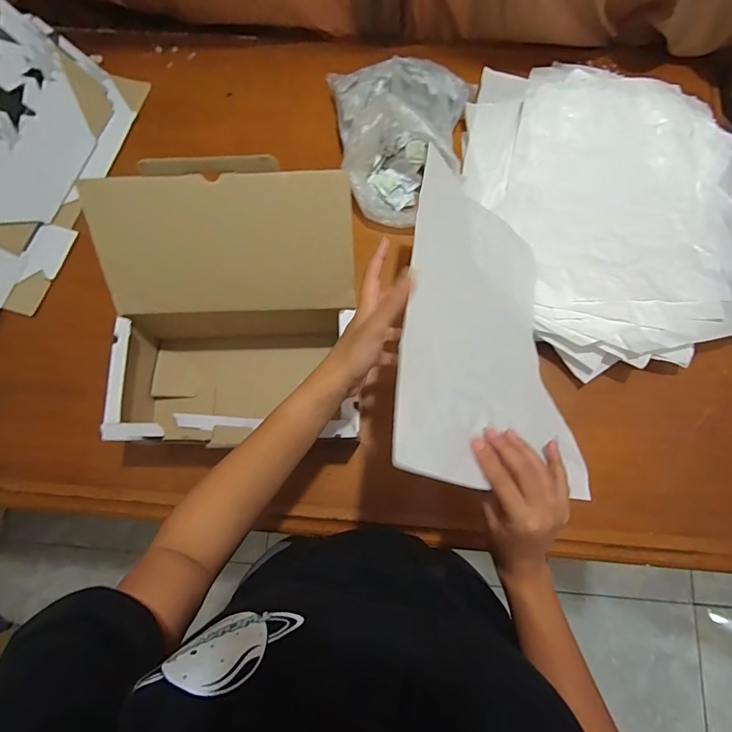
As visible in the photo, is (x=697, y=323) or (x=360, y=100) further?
(x=360, y=100)

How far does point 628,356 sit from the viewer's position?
1.675 ft

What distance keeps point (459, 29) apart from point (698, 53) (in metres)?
0.36

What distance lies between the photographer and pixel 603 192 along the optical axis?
581 mm

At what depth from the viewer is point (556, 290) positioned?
21.00 inches

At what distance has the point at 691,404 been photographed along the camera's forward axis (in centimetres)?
53.9

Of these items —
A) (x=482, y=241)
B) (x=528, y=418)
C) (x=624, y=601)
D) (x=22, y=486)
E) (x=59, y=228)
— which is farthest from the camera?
(x=624, y=601)

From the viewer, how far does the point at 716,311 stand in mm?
522

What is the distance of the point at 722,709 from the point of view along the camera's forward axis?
1.06 meters

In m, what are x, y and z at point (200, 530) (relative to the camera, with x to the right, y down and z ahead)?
(-0.131, 0.130, 0.331)

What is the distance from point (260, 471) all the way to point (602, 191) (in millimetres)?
580

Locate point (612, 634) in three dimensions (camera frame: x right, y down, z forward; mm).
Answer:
(664, 723, 1129)

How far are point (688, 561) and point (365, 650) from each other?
1.332 feet

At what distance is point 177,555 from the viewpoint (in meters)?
0.32

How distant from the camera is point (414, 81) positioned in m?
0.59

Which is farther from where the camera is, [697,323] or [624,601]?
[624,601]

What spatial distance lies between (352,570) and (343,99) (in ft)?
2.06

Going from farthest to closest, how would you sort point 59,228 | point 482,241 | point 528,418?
point 59,228 > point 482,241 > point 528,418

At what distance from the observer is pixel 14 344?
0.60 metres

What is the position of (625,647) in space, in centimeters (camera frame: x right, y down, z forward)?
(68.9, 74.8, 111.3)

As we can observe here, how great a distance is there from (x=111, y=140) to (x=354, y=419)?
0.60 m

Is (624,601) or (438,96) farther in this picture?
(624,601)

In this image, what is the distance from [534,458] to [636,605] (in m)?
1.12
